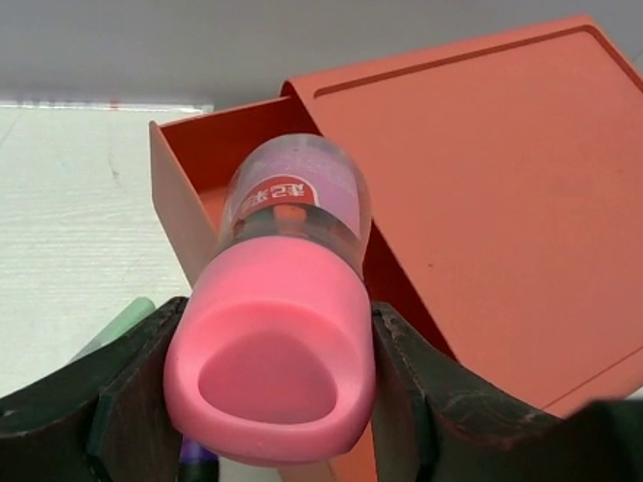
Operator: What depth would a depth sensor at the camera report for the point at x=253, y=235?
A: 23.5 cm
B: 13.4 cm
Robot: B
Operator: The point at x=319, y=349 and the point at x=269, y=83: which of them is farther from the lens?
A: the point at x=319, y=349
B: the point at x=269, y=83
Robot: B
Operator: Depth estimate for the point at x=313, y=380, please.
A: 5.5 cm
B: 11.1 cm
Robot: B
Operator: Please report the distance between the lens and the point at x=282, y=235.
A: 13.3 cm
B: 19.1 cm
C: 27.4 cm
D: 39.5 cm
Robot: A
